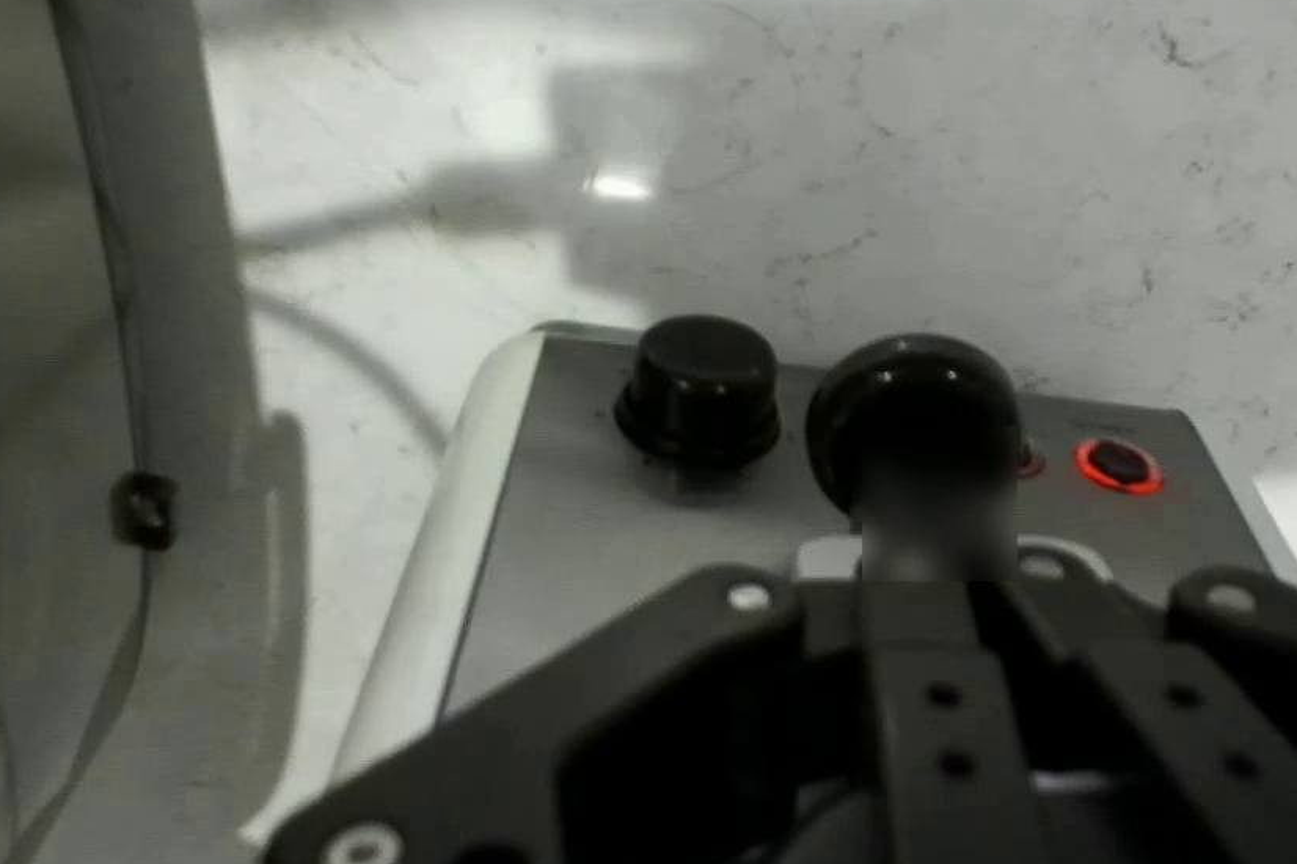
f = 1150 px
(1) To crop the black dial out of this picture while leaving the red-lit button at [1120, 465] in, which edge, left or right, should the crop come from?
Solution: Left.
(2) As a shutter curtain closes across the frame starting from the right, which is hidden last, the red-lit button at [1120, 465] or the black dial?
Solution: The black dial.
